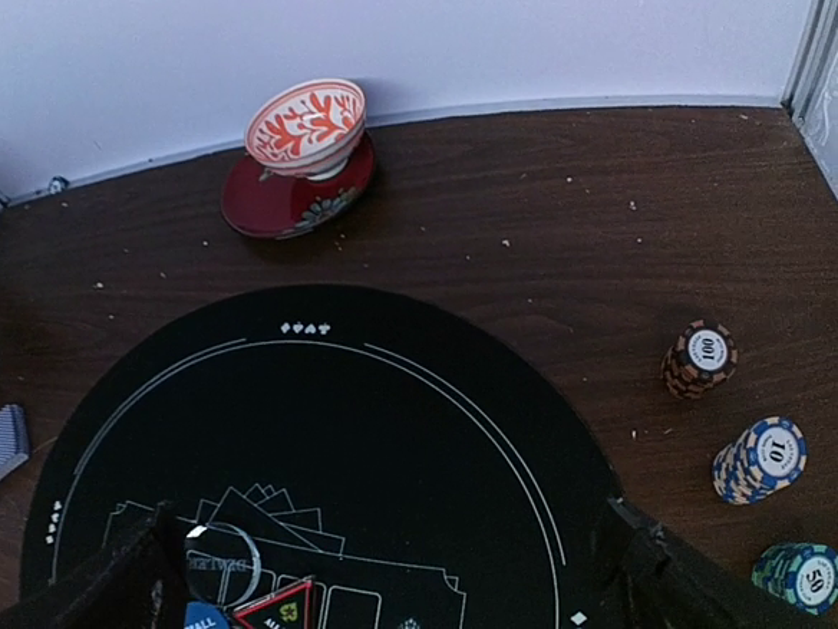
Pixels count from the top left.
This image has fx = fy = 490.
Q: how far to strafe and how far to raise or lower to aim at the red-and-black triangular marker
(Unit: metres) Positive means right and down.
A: -0.064, 0.203
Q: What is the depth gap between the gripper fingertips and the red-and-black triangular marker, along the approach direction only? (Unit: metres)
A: 0.088
